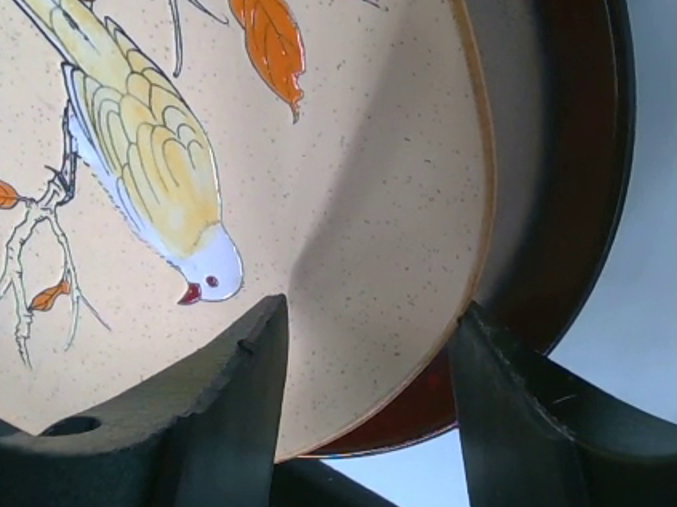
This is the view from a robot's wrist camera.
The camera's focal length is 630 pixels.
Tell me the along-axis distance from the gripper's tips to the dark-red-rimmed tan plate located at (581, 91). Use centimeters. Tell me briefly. Approx. 1.7 cm.
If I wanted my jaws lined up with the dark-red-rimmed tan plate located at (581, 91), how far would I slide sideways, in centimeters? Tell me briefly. Best guess: 4.4 cm to the right.
